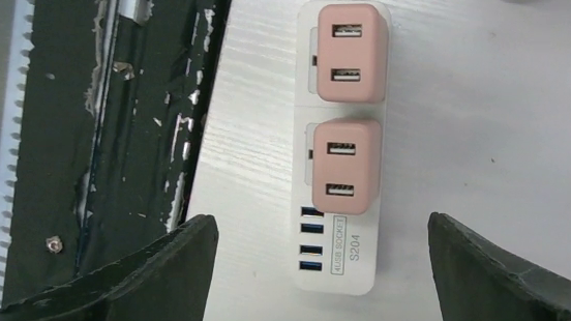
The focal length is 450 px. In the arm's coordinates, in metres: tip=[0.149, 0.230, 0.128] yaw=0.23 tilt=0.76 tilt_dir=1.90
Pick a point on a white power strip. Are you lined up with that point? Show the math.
White power strip: at (347, 239)
Where the gripper would land if lowered straight down: (331, 195)
Offset right in the picture: about 0.006 m
Offset up in the picture: about -0.033 m
Picture right, in the arm's axes = (cos(yaw), sin(yaw)) = (cos(0.23), sin(0.23)) = (0.974, 0.228)
Picture up, in the arm's axes = (-sin(yaw), cos(yaw)) = (-0.228, 0.974)
Move = offset right * picture right + offset up * picture up = 0.006 * (0.974, 0.228) + (-0.033) * (-0.228, 0.974) = (0.013, -0.031) m
Target = tip + move = (0.149, 0.230) + (0.013, -0.031) = (0.162, 0.199) m
Distance to move = sqrt(0.013^2 + (-0.031)^2) = 0.034 m
Lined up (within 0.02 m)? 0.034 >= 0.02, so no
